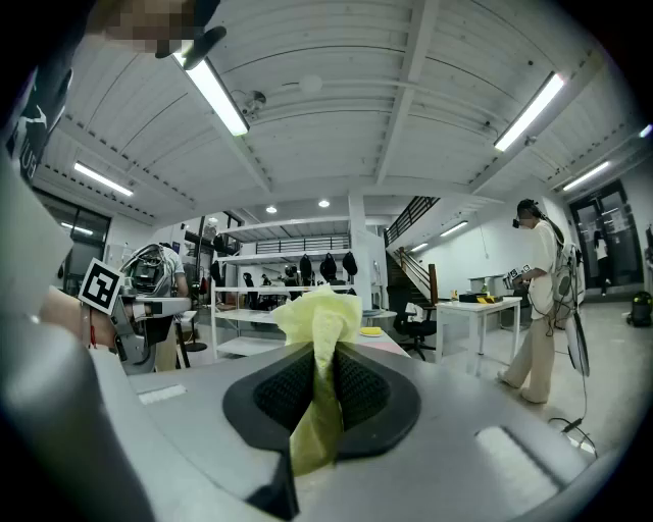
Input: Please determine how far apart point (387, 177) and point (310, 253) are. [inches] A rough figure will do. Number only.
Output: 83
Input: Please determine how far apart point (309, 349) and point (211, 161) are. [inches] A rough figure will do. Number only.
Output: 116
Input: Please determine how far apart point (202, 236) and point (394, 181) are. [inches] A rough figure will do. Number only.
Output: 269
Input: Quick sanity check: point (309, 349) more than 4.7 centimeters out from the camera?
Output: yes
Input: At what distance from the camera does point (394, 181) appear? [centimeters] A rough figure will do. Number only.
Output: 250
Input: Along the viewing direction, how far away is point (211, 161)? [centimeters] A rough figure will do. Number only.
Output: 180
